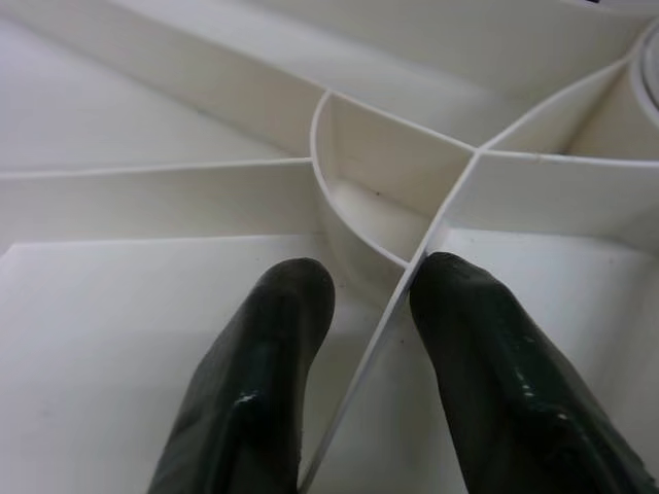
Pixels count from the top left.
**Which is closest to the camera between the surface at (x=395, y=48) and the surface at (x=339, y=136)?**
The surface at (x=339, y=136)

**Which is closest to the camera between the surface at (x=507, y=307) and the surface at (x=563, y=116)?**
The surface at (x=507, y=307)

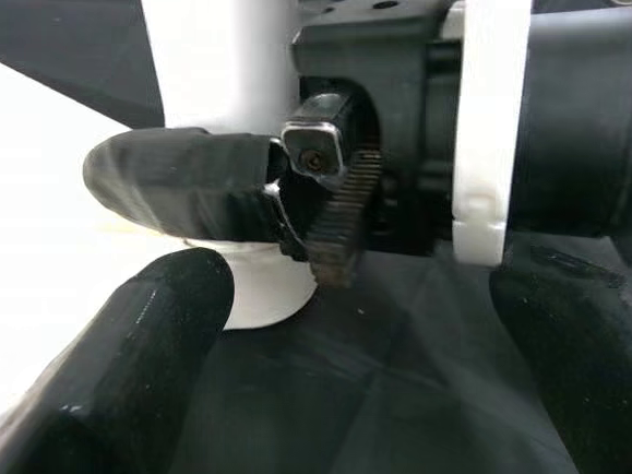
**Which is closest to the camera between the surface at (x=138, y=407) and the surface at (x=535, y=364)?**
The surface at (x=138, y=407)

